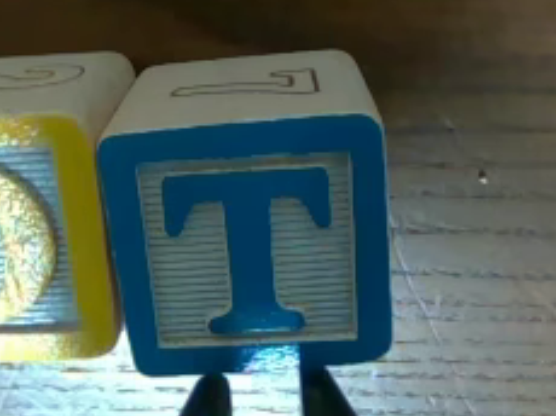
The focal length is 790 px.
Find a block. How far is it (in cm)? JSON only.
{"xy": [242, 141], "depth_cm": 8.0}
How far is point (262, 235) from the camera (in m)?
0.084
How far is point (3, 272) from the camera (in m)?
0.087
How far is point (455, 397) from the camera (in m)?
0.125
